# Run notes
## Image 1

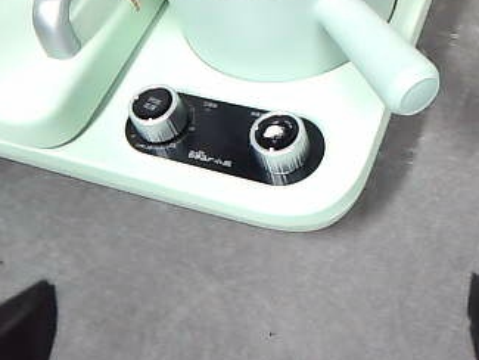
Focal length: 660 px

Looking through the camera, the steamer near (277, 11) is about 37.1 centimetres away.
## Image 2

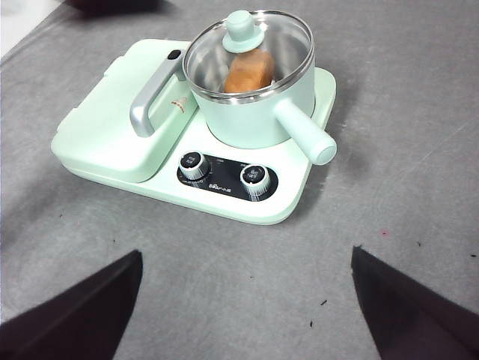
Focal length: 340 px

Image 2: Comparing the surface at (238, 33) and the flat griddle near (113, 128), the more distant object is the flat griddle near (113, 128).
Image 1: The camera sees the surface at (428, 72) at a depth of 32.5 centimetres.
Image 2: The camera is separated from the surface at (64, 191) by 53.1 centimetres.
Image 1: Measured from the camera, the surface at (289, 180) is 38.6 centimetres away.
